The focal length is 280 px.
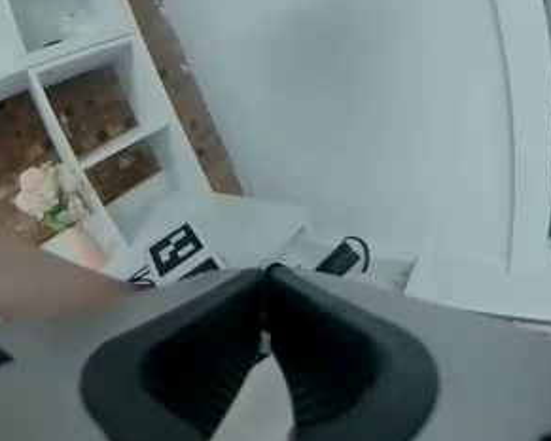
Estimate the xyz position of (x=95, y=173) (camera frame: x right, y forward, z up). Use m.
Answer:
(-0.599, 0.851, 0.128)

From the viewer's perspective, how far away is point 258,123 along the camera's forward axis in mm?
993

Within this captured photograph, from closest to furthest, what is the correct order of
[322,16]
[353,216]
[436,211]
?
[322,16], [436,211], [353,216]

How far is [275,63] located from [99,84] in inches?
23.79

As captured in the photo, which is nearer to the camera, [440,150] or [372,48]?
[372,48]

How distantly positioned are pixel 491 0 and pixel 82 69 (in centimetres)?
103.1

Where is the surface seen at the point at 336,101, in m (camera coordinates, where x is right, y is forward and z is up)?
(0.174, 0.736, 0.323)

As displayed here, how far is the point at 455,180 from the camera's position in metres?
0.688

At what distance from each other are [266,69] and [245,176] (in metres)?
0.562

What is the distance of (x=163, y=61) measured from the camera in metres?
0.948

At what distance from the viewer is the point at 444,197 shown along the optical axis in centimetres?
74.3

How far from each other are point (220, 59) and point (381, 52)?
0.588 meters

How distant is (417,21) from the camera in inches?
18.75

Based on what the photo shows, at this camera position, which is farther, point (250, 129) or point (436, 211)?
point (250, 129)

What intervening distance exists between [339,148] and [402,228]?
1.081 ft

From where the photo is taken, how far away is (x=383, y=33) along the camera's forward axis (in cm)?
53.4

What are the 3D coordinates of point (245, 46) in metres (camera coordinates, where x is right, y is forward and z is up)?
(-0.096, 0.785, 0.546)

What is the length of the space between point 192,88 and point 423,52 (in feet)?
2.937

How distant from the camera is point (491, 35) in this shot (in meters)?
0.414

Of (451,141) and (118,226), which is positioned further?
(118,226)

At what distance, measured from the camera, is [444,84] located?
1.775ft

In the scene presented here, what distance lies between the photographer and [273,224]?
2.151ft

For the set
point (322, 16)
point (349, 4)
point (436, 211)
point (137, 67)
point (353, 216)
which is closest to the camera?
point (349, 4)
